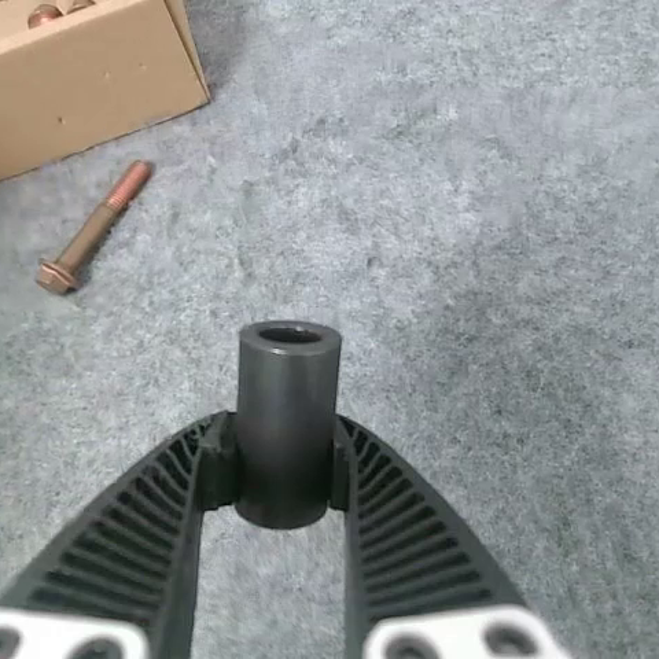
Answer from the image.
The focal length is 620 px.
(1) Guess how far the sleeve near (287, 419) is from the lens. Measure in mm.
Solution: approximately 117 mm
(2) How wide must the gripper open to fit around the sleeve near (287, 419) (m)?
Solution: approximately 0.020 m
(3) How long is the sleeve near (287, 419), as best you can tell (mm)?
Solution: approximately 42 mm
